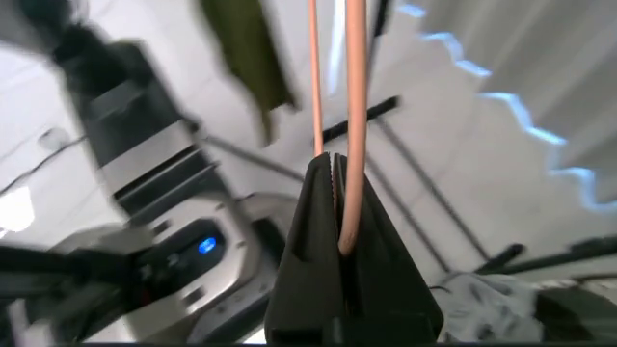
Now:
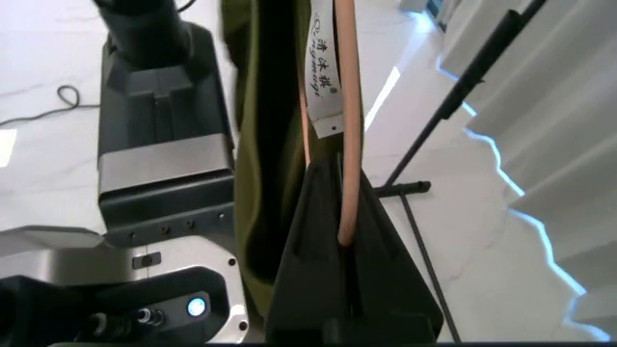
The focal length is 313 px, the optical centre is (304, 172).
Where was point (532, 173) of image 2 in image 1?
[489, 52]
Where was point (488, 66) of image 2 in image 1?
out of view
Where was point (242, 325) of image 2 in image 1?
[241, 243]
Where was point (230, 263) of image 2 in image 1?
[221, 207]
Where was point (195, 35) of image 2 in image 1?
[126, 52]
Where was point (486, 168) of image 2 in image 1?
[446, 63]
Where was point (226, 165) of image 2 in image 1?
[191, 142]
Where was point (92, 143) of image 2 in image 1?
[92, 172]
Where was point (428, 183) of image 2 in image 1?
[399, 97]
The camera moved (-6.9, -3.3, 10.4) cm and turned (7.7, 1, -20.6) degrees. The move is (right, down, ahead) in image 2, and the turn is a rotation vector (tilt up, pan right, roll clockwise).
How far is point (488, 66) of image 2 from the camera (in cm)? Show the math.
In image 1: out of view, so can't triangulate
Depth ~ 68.0 cm
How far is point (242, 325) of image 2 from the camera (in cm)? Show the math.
In image 1: (241, 243)
Lens distortion: small
With the camera's turn undone = (241, 243) rotated by (-7.7, -1, 20.6) degrees = (204, 259)
Shift in y = 259 - 325 = -66 px
Pixels from centre = 259 - 172 = 87 px
Depth = (focal length * move down - pixels from centre * move ahead) / shift = (313 * (-3.3) - 87 * 10.4) / (-66) = (-1032.9 - 904.8) / (-66) = -1937.7 / (-66) = 29.4 cm
